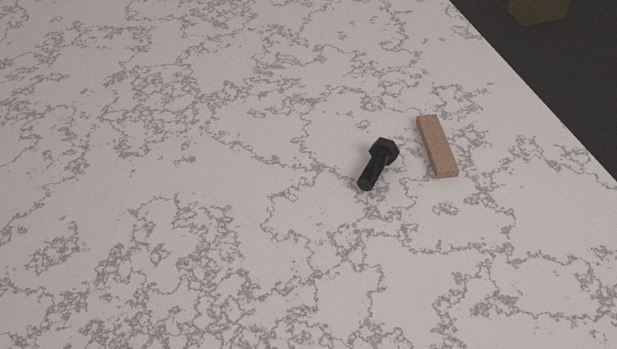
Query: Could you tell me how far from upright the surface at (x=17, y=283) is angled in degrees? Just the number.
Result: 90
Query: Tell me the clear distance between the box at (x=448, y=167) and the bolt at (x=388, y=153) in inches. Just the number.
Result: 1.2
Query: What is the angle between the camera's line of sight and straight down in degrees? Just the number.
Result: 44
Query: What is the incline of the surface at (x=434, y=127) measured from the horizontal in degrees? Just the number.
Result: 0
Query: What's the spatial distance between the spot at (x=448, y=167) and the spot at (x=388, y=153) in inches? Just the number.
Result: 2.3
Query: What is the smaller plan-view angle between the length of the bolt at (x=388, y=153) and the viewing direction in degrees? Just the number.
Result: 31
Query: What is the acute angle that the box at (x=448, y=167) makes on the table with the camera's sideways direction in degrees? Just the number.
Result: 85
